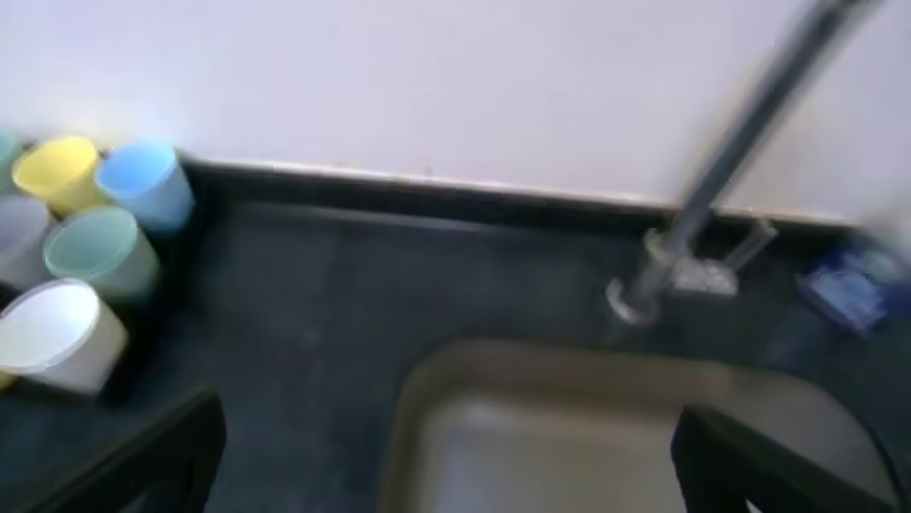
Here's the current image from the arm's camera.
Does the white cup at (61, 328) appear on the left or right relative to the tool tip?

Easy: left.

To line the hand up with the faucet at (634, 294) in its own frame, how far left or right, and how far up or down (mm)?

The in-plane displacement from the gripper axis to the faucet at (634, 294) amounts to 170 millimeters to the right and 170 millimeters down.

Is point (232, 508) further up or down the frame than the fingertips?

In the frame, point (232, 508) appears further down.

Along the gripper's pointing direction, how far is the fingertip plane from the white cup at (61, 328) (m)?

The white cup at (61, 328): 0.222 meters.

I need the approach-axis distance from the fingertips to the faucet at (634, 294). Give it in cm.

31.4 centimeters in the pointing direction.

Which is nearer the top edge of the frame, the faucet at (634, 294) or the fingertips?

The faucet at (634, 294) is nearer the top of the frame than the fingertips.

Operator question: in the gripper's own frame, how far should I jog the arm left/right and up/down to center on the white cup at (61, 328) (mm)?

Aligning the claw with the white cup at (61, 328) in gripper coordinates takes 318 millimeters to the left and 149 millimeters down.

